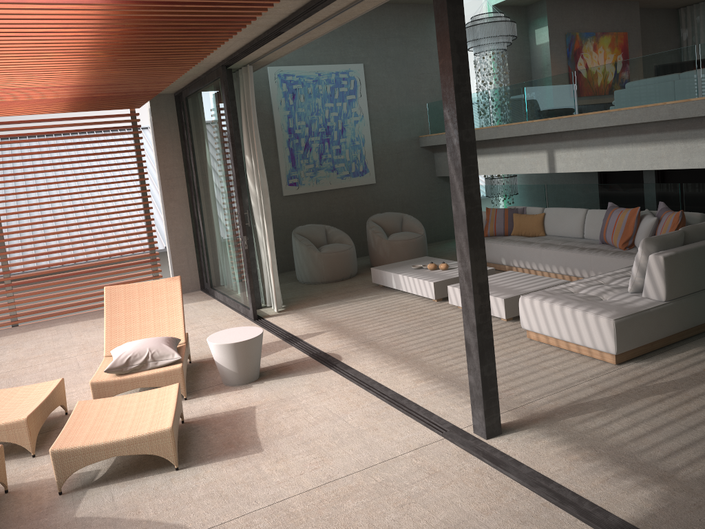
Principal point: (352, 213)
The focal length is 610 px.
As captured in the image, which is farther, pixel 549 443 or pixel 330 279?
pixel 330 279

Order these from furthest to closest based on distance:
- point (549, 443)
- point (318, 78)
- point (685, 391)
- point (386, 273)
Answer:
point (318, 78) > point (386, 273) > point (685, 391) > point (549, 443)

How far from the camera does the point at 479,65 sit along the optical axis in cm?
1109

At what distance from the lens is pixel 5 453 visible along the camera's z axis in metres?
4.24

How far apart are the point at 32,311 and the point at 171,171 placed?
2.68 m

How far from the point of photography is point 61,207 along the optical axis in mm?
8366

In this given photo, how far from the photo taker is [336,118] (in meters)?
10.2

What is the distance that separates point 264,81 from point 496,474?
7521mm

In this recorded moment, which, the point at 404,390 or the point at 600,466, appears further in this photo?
the point at 404,390

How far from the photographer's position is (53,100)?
22.9ft

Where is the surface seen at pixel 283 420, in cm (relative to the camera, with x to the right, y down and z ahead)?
(-48, 146, 428)

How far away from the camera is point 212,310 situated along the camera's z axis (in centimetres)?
782

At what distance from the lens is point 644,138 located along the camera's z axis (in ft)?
24.0

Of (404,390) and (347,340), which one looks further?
(347,340)

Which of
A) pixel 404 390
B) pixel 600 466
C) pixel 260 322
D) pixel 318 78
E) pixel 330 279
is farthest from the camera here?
pixel 318 78

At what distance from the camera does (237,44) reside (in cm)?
589

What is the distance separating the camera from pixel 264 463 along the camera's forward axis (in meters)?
3.70

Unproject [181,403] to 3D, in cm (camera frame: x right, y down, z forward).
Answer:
(-123, 136, 436)

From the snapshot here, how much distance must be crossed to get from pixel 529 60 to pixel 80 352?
968 cm

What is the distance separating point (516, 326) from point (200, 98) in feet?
15.6

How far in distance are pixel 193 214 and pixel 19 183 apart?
668cm

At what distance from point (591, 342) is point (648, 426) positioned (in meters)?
1.10

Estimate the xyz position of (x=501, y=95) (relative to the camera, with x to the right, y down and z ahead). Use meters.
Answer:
(2.27, -1.79, 9.25)
